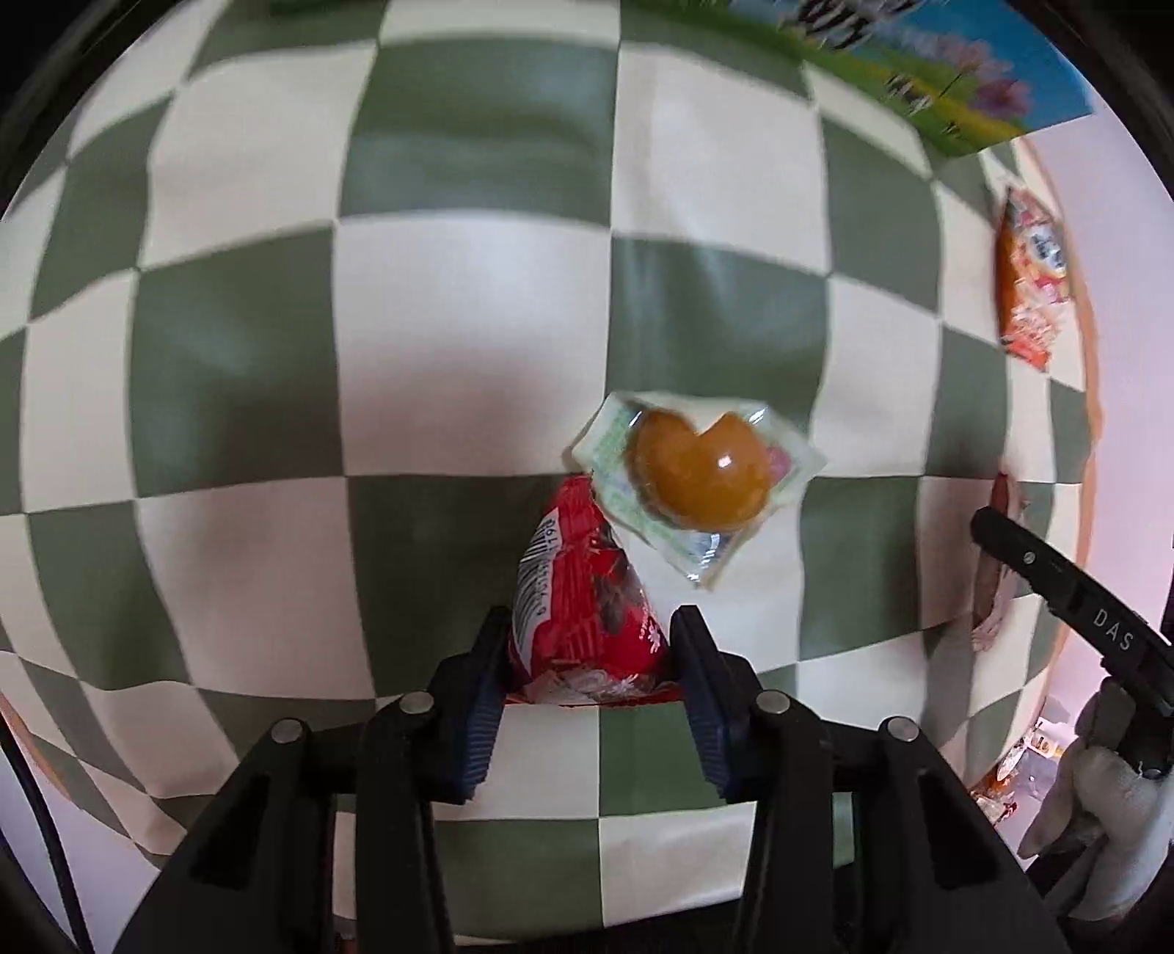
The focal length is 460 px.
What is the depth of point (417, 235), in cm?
9.6
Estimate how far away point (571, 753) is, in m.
0.13
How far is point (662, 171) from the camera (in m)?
0.10
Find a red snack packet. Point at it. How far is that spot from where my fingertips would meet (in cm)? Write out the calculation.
Where the fingertips would meet: at (587, 609), depth ≈ 13.1 cm
Red snack packet: at (580, 588), depth ≈ 9.1 cm
Forward = object depth − fingertip depth = 9.1 − 13.1 = -4.0 cm
Right of the fingertips ≈ -0.1 cm
Down from the fingertips ≈ -1.5 cm
Distance = √(forward² + right² + down²) = √((-4.0)² + (-0.1)² + (-1.5)²) = 4.3 cm
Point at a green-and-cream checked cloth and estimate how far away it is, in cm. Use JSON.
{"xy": [478, 331], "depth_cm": 10.5}
